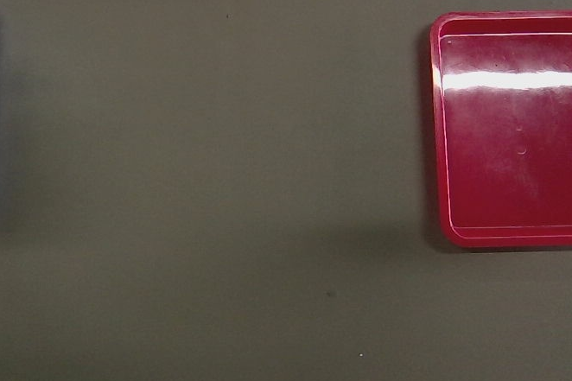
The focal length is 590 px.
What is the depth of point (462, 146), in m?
0.849
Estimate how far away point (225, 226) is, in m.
0.843
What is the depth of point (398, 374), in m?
0.819
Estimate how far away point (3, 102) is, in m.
0.866
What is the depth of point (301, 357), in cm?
82.5
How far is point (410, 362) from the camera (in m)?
0.819
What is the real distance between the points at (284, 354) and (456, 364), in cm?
23.9
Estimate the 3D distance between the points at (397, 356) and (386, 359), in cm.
1.7
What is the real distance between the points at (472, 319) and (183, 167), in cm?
45.9
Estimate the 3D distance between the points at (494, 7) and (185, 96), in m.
0.477
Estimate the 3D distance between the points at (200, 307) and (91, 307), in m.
0.154
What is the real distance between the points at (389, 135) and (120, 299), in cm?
45.1
